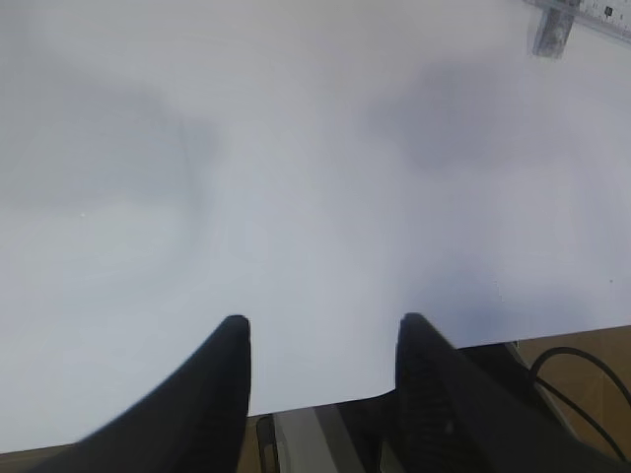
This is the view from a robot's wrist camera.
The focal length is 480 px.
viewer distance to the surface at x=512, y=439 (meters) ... 0.069
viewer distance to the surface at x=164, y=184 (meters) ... 0.260
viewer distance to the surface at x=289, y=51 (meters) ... 0.264
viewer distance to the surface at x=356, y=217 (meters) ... 0.280
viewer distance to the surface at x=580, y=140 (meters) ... 0.299
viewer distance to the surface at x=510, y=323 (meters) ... 0.304
